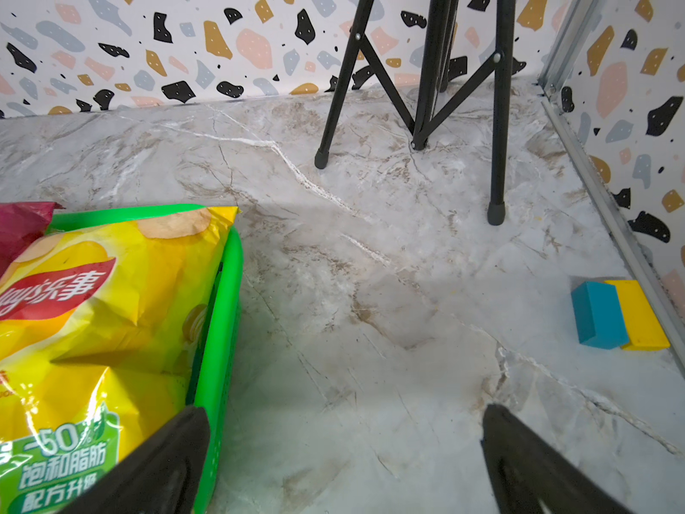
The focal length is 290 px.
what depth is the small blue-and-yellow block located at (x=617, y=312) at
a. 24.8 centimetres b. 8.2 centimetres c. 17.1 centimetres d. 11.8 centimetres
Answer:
a
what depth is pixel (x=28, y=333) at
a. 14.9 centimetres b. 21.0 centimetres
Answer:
a
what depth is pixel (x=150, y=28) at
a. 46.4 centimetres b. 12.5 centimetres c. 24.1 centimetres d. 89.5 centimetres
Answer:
a
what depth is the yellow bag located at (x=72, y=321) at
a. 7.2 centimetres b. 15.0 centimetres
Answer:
b
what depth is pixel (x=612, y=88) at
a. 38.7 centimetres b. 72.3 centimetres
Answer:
a
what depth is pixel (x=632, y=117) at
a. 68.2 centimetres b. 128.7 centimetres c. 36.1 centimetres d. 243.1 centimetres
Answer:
c
